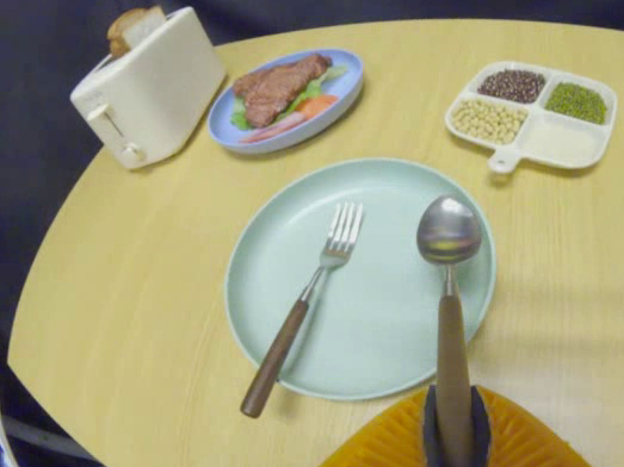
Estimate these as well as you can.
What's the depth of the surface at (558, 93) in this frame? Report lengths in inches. Its depth is about 12.9 inches.
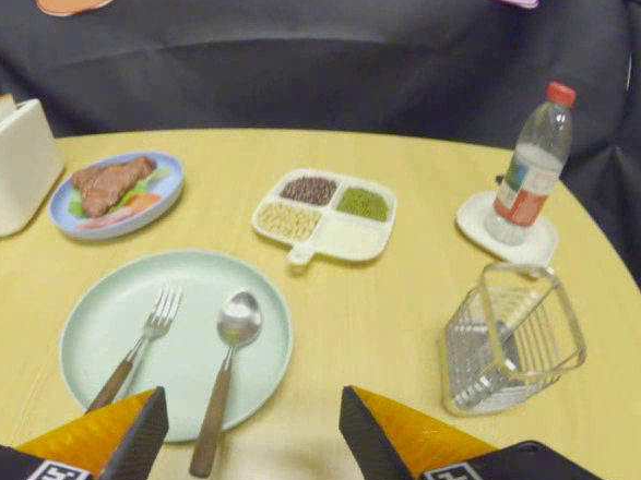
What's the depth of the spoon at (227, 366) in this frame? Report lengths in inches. Its depth is about 10.0 inches.
